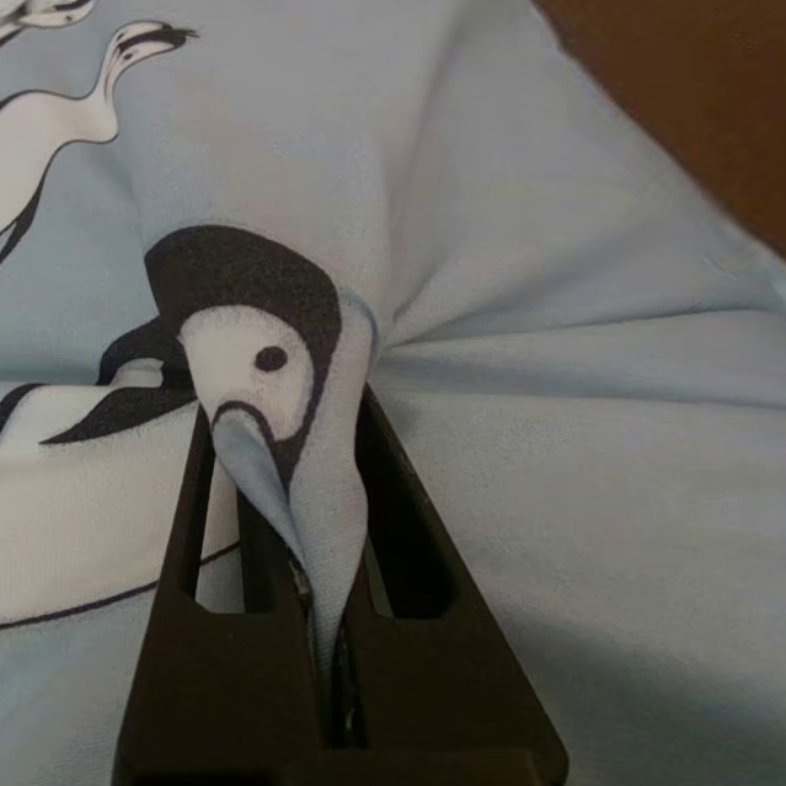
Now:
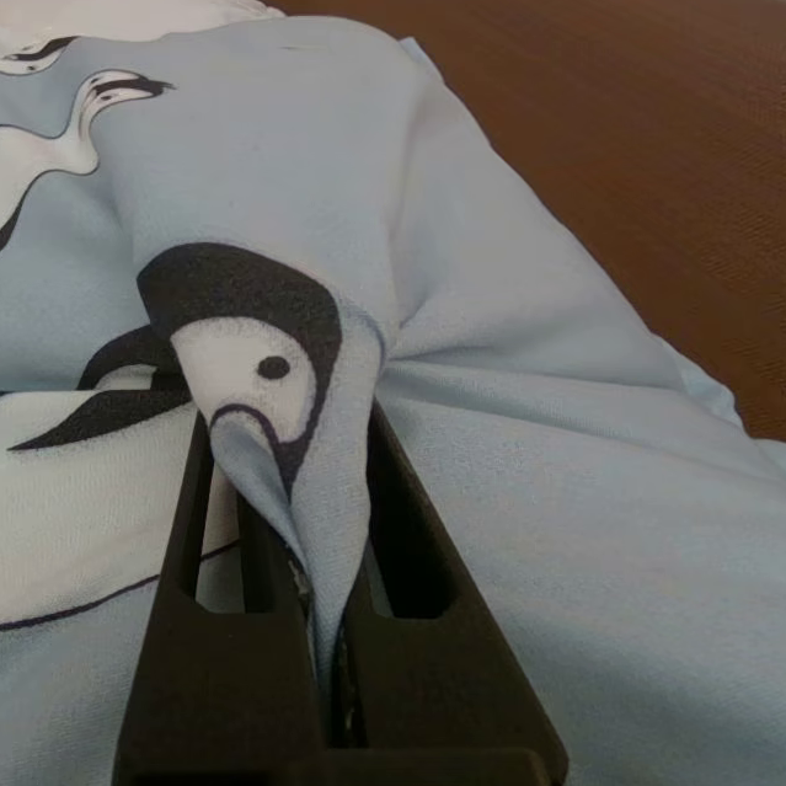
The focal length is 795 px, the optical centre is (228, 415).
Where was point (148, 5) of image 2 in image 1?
out of view
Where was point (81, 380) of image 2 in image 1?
moved
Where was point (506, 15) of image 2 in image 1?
out of view
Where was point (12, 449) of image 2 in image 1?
moved
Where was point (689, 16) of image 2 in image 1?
out of view
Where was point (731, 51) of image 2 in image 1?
out of view
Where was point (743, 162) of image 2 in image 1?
out of view
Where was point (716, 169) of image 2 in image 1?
out of view
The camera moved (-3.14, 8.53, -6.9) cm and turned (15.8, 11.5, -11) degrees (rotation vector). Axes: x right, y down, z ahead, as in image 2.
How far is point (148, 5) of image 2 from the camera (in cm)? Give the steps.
In image 1: out of view, so can't triangulate
Estimated depth ~ 94.7 cm
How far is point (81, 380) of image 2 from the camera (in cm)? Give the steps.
In image 1: it moved, so can't triangulate
Estimated depth ~ 14.6 cm
